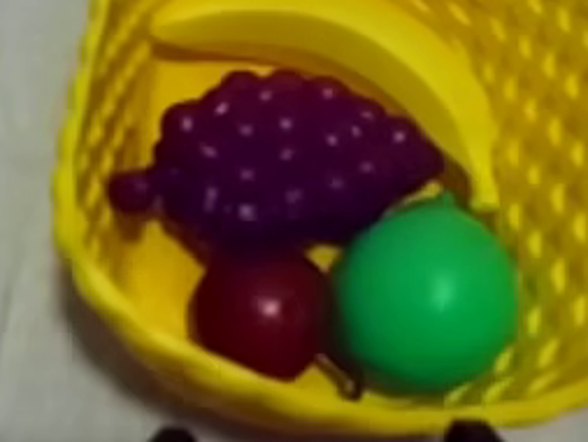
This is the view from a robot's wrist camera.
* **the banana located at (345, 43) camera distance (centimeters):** 36.1
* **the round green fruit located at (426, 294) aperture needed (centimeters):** 6.5
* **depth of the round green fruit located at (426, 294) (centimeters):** 29.4
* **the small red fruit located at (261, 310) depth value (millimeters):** 291
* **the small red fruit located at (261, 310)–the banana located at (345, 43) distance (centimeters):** 12.8
